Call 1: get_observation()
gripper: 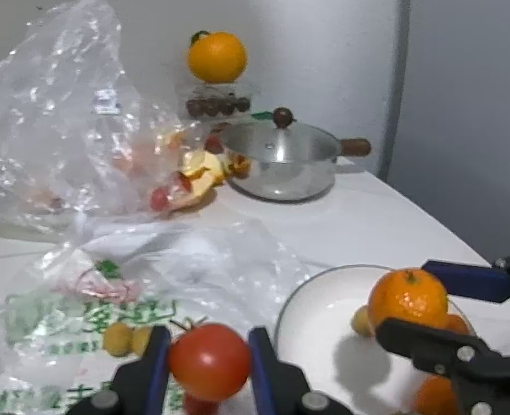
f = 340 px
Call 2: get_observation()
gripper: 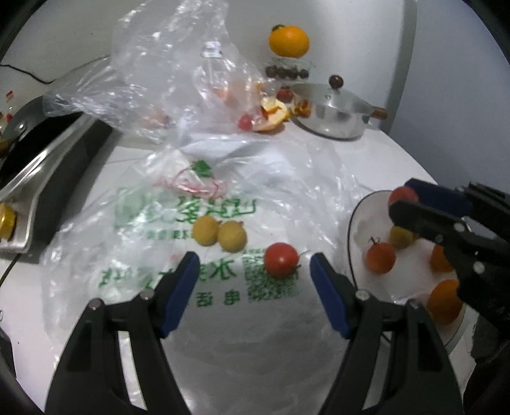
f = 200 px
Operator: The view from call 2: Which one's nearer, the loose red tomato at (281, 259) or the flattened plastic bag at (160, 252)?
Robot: loose red tomato
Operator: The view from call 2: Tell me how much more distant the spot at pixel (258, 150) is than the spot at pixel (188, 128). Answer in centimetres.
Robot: 2.7
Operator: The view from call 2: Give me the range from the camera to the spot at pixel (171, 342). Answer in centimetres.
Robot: 11.1
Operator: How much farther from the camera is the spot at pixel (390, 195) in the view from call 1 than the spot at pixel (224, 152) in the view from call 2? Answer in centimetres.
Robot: 29.1
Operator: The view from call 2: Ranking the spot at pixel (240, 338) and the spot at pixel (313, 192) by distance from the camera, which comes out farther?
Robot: spot at pixel (313, 192)
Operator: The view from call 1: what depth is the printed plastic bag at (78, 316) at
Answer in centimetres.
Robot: 24.7
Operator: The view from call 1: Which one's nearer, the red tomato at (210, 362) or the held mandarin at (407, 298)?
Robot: red tomato
